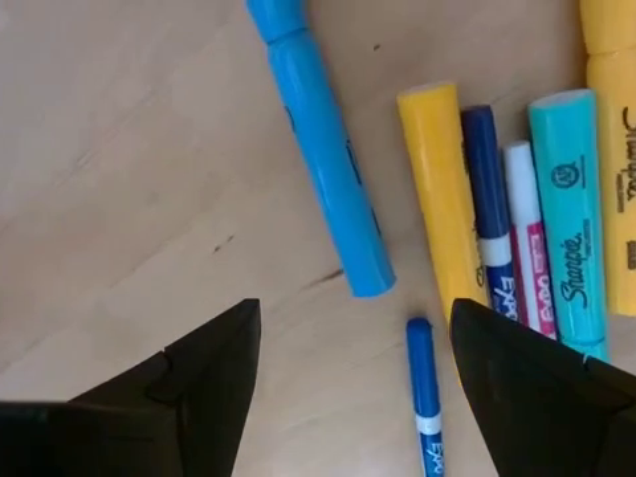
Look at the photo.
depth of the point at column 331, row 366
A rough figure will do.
about 19 centimetres

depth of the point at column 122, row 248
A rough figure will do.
about 17 centimetres

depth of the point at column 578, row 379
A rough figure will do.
about 7 centimetres

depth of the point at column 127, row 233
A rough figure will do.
about 17 centimetres

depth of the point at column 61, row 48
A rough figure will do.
about 15 centimetres

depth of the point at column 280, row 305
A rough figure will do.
about 18 centimetres

